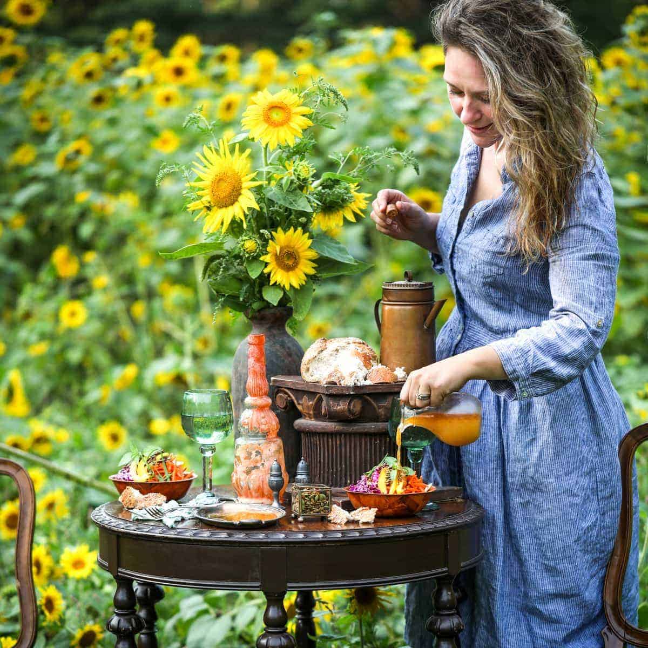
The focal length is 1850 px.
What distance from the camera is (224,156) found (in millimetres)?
4008

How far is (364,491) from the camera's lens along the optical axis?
11.8ft

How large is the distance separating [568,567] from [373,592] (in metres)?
0.92

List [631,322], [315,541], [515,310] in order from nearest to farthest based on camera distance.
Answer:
[315,541]
[515,310]
[631,322]

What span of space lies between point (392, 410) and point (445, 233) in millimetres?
762

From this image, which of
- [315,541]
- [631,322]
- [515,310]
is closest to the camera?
[315,541]

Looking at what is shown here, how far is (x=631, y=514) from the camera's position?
13.1 feet

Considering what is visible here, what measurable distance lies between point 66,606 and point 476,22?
265cm

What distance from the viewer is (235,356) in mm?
4266

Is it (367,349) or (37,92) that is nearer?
(367,349)

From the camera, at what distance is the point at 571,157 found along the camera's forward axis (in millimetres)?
3709

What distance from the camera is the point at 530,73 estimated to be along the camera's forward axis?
3701 millimetres

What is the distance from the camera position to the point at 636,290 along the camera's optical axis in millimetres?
8609

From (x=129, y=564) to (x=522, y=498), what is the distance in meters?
0.88

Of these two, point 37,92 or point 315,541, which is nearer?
point 315,541

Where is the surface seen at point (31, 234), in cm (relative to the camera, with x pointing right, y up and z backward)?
(-157, 48, -993)

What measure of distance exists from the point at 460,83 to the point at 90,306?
5.92 m

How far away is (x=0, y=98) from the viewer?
991 centimetres

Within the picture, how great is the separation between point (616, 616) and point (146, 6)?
11.5 meters

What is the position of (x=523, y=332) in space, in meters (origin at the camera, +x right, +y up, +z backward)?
(0.39, -0.02, -3.61)

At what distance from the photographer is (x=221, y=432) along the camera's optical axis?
12.7ft

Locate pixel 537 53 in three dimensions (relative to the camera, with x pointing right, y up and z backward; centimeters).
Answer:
(43, 54, -372)

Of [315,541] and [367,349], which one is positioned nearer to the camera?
[315,541]
